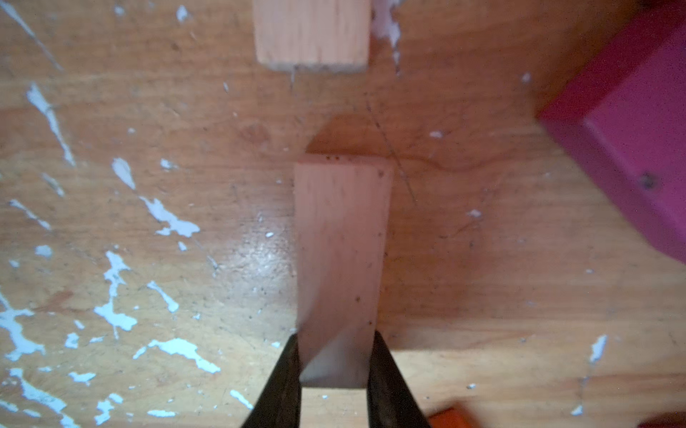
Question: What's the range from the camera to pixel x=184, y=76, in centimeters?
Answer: 6.8cm

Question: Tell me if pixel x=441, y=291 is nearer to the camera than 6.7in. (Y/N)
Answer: Y

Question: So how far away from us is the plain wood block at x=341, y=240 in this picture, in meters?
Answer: 0.066m

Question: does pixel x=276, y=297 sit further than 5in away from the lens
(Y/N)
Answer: N

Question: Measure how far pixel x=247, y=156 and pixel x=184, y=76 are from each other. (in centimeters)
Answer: 2.6cm

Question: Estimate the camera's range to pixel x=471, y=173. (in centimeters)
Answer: 7.3cm

